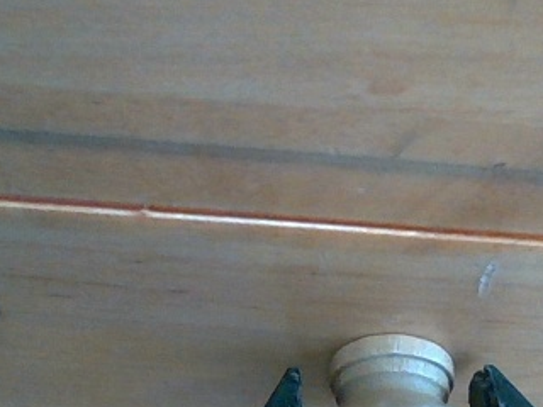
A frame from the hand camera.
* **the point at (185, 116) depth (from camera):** 70 millimetres
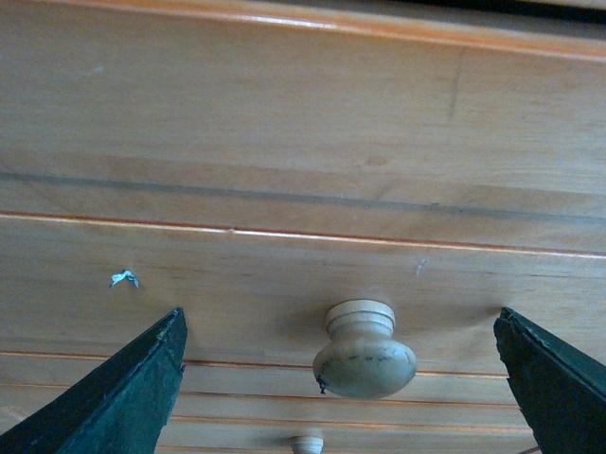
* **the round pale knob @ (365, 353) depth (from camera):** 85 millimetres
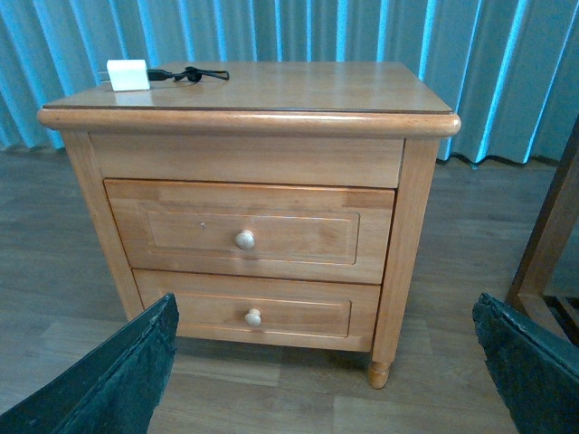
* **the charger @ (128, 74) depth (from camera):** 474 millimetres
